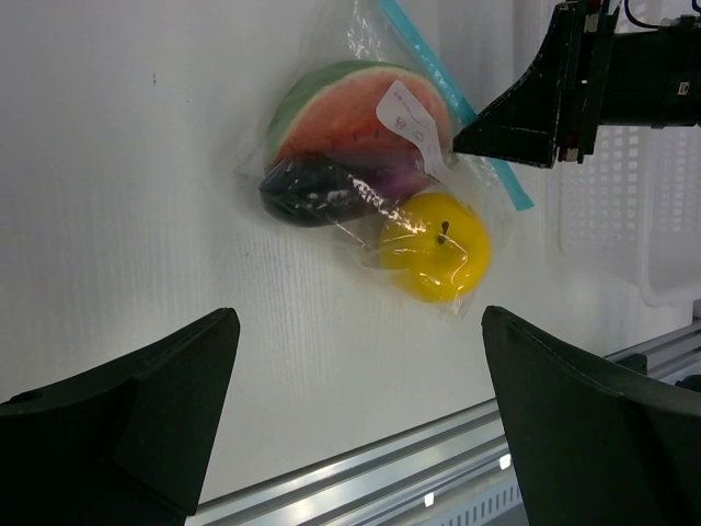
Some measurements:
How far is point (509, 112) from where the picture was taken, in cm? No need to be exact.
Approx. 30 centimeters.

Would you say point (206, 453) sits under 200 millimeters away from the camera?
Yes.

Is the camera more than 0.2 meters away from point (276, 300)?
Yes.

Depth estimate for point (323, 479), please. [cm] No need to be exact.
Approx. 34 centimeters.

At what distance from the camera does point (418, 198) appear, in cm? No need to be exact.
Approx. 30 centimeters.

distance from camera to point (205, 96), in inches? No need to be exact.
Approx. 10 inches.

